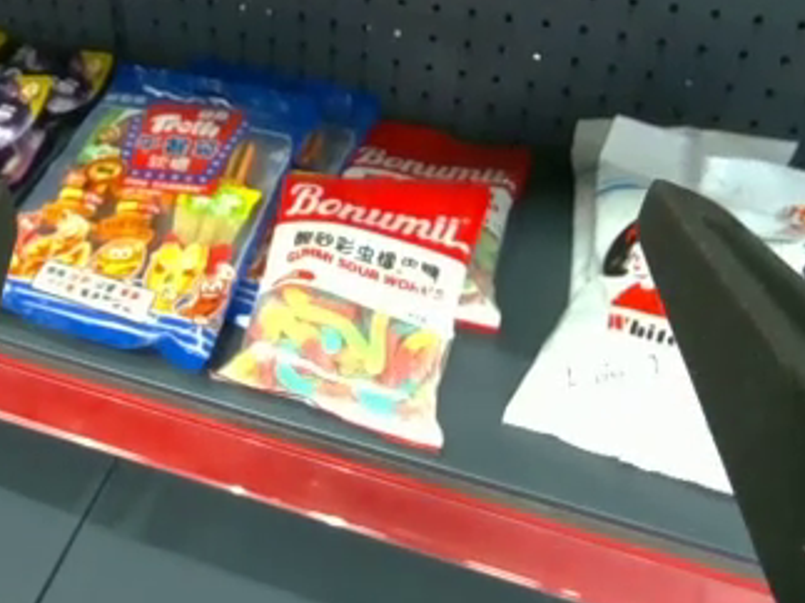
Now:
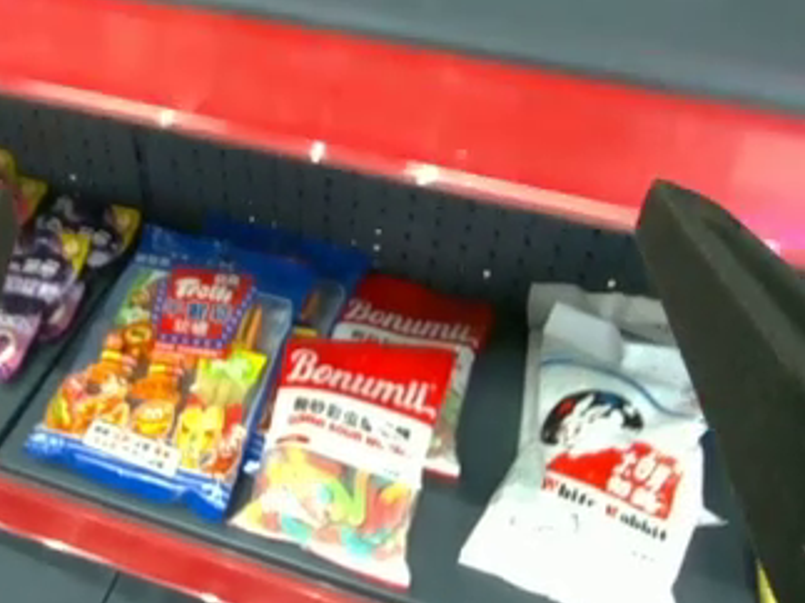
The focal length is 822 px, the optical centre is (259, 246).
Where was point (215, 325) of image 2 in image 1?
[199, 160]
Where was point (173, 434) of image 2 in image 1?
[144, 274]
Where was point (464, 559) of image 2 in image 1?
[510, 418]
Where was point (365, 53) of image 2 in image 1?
out of view
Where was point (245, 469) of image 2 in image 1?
[234, 320]
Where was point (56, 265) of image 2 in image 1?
[11, 109]
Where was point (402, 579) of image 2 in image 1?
[433, 440]
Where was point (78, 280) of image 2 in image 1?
[37, 125]
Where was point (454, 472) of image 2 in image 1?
[493, 323]
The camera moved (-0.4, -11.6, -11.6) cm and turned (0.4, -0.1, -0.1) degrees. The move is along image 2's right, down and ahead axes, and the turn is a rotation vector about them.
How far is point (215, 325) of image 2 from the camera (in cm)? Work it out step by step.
In image 1: (199, 160)
Lens distortion: small
With the camera's turn undone = (199, 160) rotated by (-0.4, 0.1, 0.1) degrees = (201, 166)
Disparity in y = 166 − 325 = -159 px
Pixels from centre = 166 − 246 = -80 px
Depth = (focal length × move down − pixels from centre × move ahead) / disparity = (822 × (-11.6) − (-80) × (-11.6)) / (-159) = (-9535.2 − 928) / (-159) = -10463.2 / (-159) = 65.8 cm
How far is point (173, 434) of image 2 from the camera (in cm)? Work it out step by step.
In image 1: (144, 274)
Lens distortion: small
With the camera's turn undone = (144, 274) rotated by (-0.4, 0.1, 0.1) degrees = (145, 280)
Disparity in y = 280 − 434 = -154 px
Pixels from centre = 280 − 246 = 34 px
Depth = (focal length × move down − pixels from centre × move ahead) / disparity = (822 × (-11.6) − 34 × (-11.6)) / (-154) = (-9535.2 − (-394.4)) / (-154) = -9140.8 / (-154) = 59.4 cm
